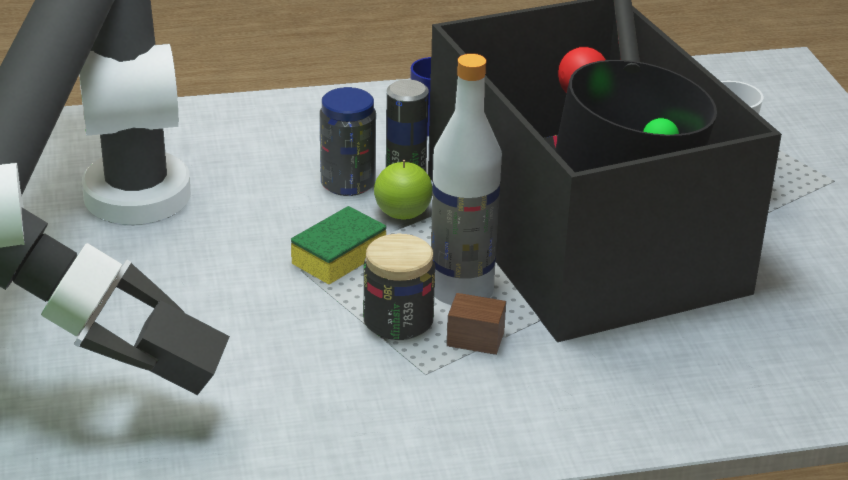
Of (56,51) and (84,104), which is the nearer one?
(56,51)

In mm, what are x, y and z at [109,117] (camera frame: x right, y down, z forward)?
(-375, -146, 1891)

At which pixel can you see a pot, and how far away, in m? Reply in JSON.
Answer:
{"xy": [629, 106], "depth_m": 1.888}

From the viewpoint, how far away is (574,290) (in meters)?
1.758

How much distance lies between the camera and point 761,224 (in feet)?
5.962

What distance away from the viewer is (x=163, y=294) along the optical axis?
164.0cm

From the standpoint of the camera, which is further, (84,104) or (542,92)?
(542,92)

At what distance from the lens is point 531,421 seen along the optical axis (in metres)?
1.678

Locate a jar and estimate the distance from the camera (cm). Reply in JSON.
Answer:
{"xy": [347, 141], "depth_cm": 198.2}

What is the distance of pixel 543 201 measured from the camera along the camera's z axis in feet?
5.735

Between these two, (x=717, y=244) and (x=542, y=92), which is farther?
(x=542, y=92)

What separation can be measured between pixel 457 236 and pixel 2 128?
0.509m

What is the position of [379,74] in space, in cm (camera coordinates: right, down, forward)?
(-11.5, -42.8, 410.6)

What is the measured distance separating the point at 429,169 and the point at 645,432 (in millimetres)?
547

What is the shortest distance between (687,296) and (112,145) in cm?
71.6

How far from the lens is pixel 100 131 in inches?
75.25

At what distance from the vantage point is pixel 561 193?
170.0 centimetres

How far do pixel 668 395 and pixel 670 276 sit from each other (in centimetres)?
15.4

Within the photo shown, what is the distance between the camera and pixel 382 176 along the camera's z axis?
196.4cm
